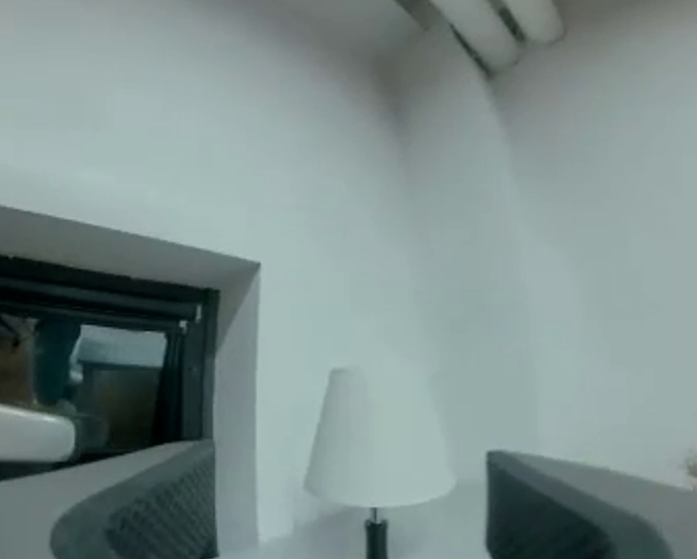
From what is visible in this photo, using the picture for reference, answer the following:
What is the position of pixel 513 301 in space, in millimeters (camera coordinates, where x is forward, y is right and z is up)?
(804, 461, -57)

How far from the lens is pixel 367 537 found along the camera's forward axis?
0.361 meters

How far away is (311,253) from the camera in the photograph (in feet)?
2.578

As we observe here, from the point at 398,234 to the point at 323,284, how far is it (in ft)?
1.318

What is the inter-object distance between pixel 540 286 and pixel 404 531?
0.775 meters

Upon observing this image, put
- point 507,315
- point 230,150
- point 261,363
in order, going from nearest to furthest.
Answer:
point 261,363 < point 230,150 < point 507,315

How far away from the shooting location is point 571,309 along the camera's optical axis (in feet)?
2.766

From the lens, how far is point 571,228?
0.879 m

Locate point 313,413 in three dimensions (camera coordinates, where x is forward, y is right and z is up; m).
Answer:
(0.666, -0.080, -0.303)

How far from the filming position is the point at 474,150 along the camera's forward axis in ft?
3.248

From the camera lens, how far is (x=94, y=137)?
490 millimetres

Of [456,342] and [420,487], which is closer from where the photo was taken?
[420,487]

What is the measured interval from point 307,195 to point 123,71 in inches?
21.76

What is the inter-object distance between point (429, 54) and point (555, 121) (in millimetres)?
629

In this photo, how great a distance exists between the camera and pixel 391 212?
1.081 metres

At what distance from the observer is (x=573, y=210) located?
2.889 ft

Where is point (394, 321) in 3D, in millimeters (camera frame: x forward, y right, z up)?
(936, 139, -129)

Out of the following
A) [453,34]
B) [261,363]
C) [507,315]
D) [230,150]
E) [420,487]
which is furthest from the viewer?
[453,34]

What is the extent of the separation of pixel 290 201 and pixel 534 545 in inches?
31.73

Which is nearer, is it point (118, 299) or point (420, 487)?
point (420, 487)

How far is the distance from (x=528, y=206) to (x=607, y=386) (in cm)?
64.8

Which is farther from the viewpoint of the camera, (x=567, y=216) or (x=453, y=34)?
(x=453, y=34)

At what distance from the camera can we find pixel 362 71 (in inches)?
49.08
